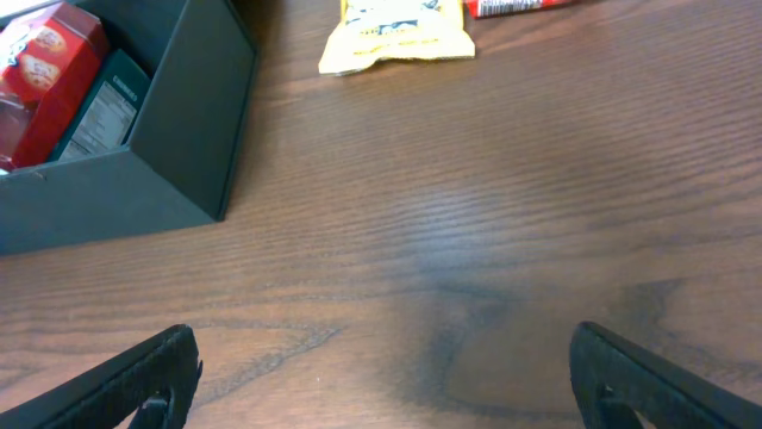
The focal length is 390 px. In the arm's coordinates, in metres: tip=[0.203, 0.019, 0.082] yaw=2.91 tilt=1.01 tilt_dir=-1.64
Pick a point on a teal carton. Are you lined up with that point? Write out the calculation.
Teal carton: pixel (101, 113)
Spot straight below the gripper: (430, 400)
Offset right in the picture: about -0.240 m
Offset up in the picture: about 0.205 m
Picture right, in the arm's axes = (cos(yaw), sin(yaw)) = (cos(2.91), sin(2.91)) = (-0.973, 0.230)
Picture up, in the arm's axes = (-sin(yaw), cos(yaw)) = (-0.230, -0.973)
Move = offset right * picture right + offset up * picture up = -0.240 * (-0.973, 0.230) + 0.205 * (-0.230, -0.973) = (0.186, -0.255) m
Target = tip + move = (0.203, 0.019) + (0.186, -0.255) = (0.389, -0.236) m
Length of the move = sqrt(0.186^2 + (-0.255)^2) = 0.316 m
Lined up (within 0.02 m)? 0.316 >= 0.02, so no
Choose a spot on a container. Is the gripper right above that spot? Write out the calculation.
Container: pixel (132, 179)
Spot straight below the gripper: (430, 400)
Offset right in the picture: about -0.145 m
Offset up in the picture: about 0.105 m
Picture right, in the arm's axes = (cos(yaw), sin(yaw)) = (cos(2.91), sin(2.91)) = (-0.973, 0.230)
Picture up, in the arm's axes = (-sin(yaw), cos(yaw)) = (-0.230, -0.973)
Move = offset right * picture right + offset up * picture up = -0.145 * (-0.973, 0.230) + 0.105 * (-0.230, -0.973) = (0.117, -0.136) m
Target = tip + move = (0.203, 0.019) + (0.117, -0.136) = (0.320, -0.117) m
Length of the move = sqrt(0.117^2 + (-0.136)^2) = 0.179 m
Lined up (within 0.02 m)? 0.179 >= 0.02, so no
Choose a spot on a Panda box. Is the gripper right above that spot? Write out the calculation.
Panda box: pixel (48, 72)
Spot straight below the gripper: (430, 400)
Offset right in the picture: about -0.249 m
Offset up in the picture: about 0.210 m
Picture right, in the arm's axes = (cos(yaw), sin(yaw)) = (cos(2.91), sin(2.91)) = (-0.973, 0.230)
Picture up, in the arm's axes = (-sin(yaw), cos(yaw)) = (-0.230, -0.973)
Move = offset right * picture right + offset up * picture up = -0.249 * (-0.973, 0.230) + 0.210 * (-0.230, -0.973) = (0.194, -0.262) m
Target = tip + move = (0.203, 0.019) + (0.194, -0.262) = (0.397, -0.243) m
Length of the move = sqrt(0.194^2 + (-0.262)^2) = 0.326 m
Lined up (within 0.02 m)? 0.326 >= 0.02, so no
